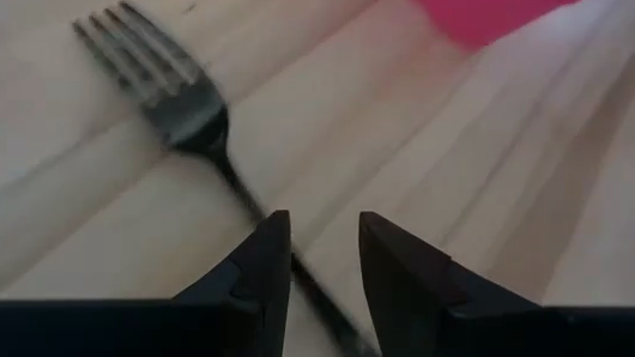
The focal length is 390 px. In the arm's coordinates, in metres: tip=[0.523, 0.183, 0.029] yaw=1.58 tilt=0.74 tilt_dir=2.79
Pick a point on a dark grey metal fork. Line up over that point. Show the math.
Dark grey metal fork: pixel (170, 97)
Going straight down, the gripper lands at: (299, 246)
Error right in the image ≈ -0.048 m
Error up in the image ≈ 0.041 m
Image right, in the arm's axes = (cos(yaw), sin(yaw)) = (cos(1.58), sin(1.58)) = (-0.009, 1.000)
Image up, in the arm's axes = (-sin(yaw), cos(yaw)) = (-1.000, -0.009)
Move = error right × image right + error up × image up = -0.048 × (-0.009, 1.000) + 0.041 × (-1.000, -0.009) = (-0.041, -0.048) m
Goal = tip + move = (0.523, 0.183) + (-0.041, -0.048) = (0.482, 0.135) m
Distance to move = √((-0.041)² + (-0.048)²) = 0.063 m
Lined up before moving (within 0.02 m)? 0.063 ≥ 0.02, so no
